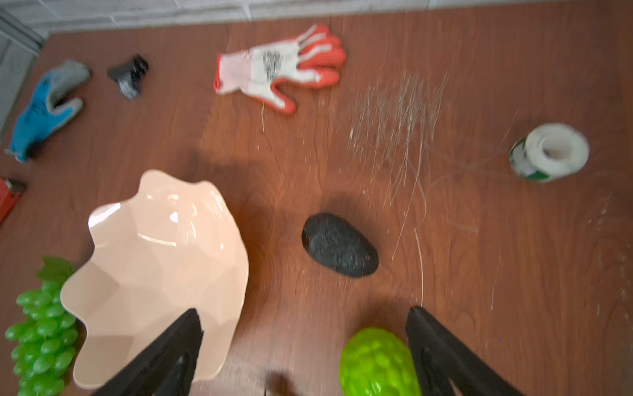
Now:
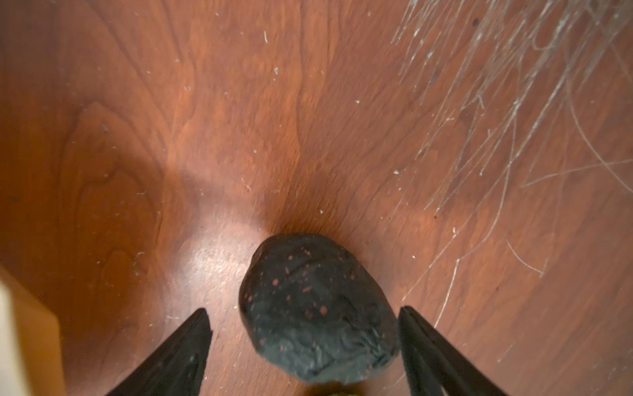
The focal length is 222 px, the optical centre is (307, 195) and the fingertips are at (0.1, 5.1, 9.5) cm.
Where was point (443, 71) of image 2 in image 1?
[369, 151]
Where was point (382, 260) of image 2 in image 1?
[372, 235]
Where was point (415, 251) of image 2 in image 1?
[388, 228]
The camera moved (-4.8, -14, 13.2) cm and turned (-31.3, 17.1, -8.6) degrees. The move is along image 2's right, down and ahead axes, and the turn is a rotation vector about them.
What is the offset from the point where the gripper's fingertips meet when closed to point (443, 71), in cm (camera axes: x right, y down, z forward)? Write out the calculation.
In image 1: (369, 151)
Lens distortion: small
Without the rotation = (369, 151) rotated by (31.3, -17.1, 8.6) degrees = (326, 7)
Parallax in x = 326 - 443 = -117 px
Pixels from centre = 326 - 307 = 19 px
Depth = (focal length * move right - pixels from centre * move ahead) / parallax = (222 * (-4.8) - 19 * 13.2) / (-117) = (-1065.6 - 250.8) / (-117) = -1316.4 / (-117) = 11.3 cm
Right of the camera: about 7.0 cm
Down from the camera: about -5.9 cm
From the fingertips = (right, down, depth) - fingertips = (7.0, -5.9, 11.3) - (0.1, 5.1, 9.5) = (6.9, -11.0, 1.8) cm
Between the fingers? no
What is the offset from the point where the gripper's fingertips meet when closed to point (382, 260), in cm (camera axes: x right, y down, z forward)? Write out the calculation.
In image 1: (372, 235)
Lens distortion: small
Without the rotation = (372, 235) rotated by (31.3, -17.1, 8.6) degrees = (307, 114)
Parallax in y = 114 - 260 = -146 px
Pixels from centre = 114 - 195 = -81 px
Depth = (focal length * move down - pixels from centre * move ahead) / parallax = (222 * (-14) - (-81) * 13.2) / (-146) = (-3108 - (-1069.2)) / (-146) = -2038.8 / (-146) = 14.0 cm
Right of the camera: about 4.7 cm
Down from the camera: about 3.8 cm
From the fingertips = (right, down, depth) - fingertips = (4.7, 3.8, 14.0) - (0.1, 5.1, 9.5) = (4.6, -1.3, 4.5) cm
Between the fingers? no
